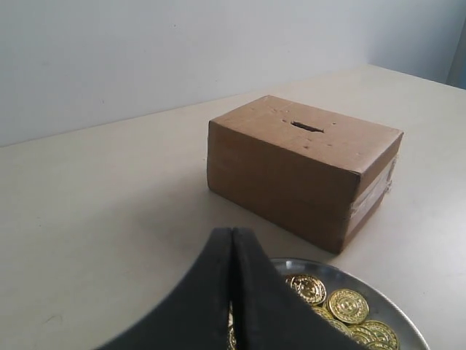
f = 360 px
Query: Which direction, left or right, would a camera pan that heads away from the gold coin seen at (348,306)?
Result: left
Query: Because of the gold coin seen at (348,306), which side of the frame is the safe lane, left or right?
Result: left
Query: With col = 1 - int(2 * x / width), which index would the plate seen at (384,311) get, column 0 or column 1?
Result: column 0
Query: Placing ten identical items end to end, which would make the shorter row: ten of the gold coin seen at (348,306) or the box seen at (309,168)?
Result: the gold coin
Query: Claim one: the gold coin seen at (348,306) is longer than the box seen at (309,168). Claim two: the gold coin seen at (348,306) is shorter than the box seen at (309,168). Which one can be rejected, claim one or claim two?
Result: claim one
